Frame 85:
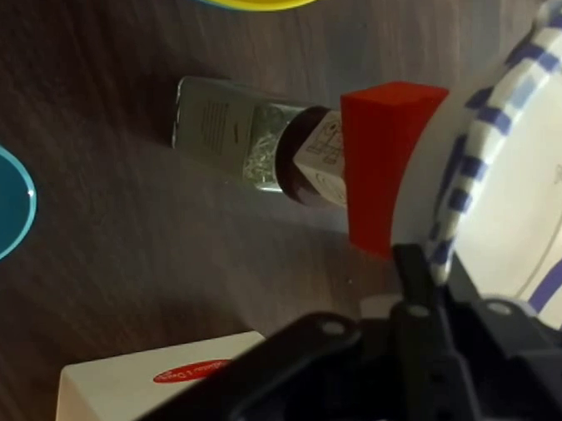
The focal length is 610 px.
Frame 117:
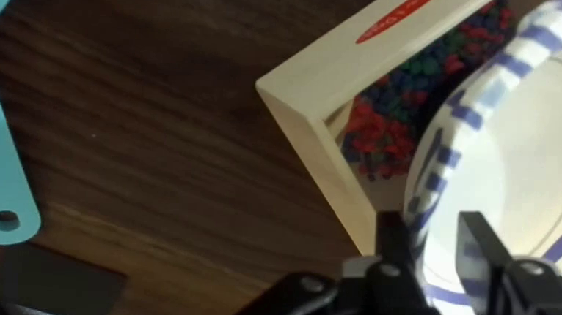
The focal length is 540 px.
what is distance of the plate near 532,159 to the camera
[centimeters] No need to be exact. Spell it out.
Twenty-four centimetres
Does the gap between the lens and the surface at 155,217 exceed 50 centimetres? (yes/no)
No
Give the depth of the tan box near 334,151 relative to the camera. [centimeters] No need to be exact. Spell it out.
Nineteen centimetres
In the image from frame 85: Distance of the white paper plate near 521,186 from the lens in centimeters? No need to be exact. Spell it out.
Twenty-one centimetres
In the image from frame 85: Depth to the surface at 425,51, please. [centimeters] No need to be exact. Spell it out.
Forty-three centimetres
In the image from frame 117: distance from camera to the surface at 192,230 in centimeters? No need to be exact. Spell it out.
Twenty-five centimetres
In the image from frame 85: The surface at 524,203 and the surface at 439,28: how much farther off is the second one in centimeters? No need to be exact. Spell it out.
Twenty-one centimetres
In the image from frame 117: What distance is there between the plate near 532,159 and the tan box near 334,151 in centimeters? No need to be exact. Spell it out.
Eleven centimetres
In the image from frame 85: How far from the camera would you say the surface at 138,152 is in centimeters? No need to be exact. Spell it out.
Thirty-two centimetres
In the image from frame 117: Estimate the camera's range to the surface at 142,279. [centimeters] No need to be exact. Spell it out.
Twenty-five centimetres
